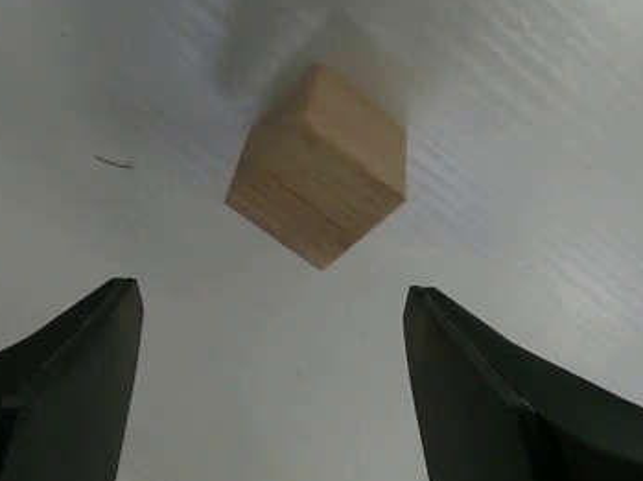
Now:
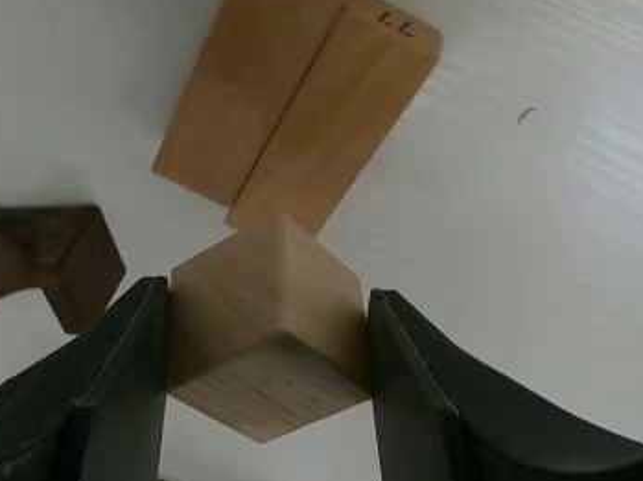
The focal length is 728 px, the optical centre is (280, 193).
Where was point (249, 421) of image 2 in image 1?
moved
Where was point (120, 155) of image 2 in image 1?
out of view
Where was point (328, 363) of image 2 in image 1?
moved
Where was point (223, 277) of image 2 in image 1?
moved
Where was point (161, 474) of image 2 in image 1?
out of view
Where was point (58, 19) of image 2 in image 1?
out of view
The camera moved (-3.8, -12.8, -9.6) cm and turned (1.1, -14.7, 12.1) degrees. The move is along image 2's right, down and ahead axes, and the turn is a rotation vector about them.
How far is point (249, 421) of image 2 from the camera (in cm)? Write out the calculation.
In image 1: it moved, so can't triangulate
Depth by eye ~ 13.9 cm
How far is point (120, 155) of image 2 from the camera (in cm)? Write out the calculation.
In image 1: out of view, so can't triangulate
Depth by eye ~ 21.6 cm
